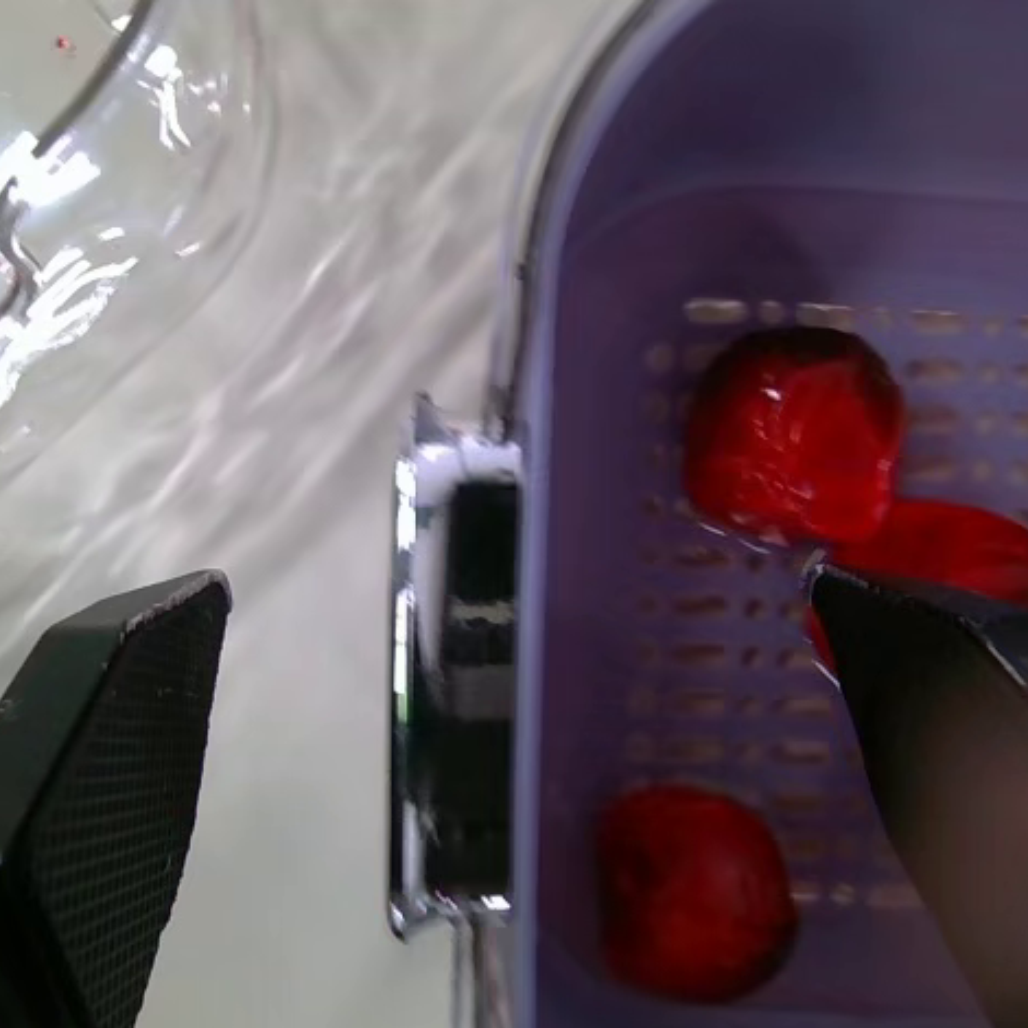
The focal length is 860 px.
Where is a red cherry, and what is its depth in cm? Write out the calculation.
Location: (797, 425)
Edges: (687, 435), (902, 435)
Size in pixels = 902 - 687 = 215 px
True size ≈ 2.9 cm
Distance = focal length · true size / size in pixels = 860 · 2.9 / 215 = 11.6 cm
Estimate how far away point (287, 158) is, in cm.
14.0
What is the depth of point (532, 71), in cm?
13.6
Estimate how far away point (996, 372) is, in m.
0.132
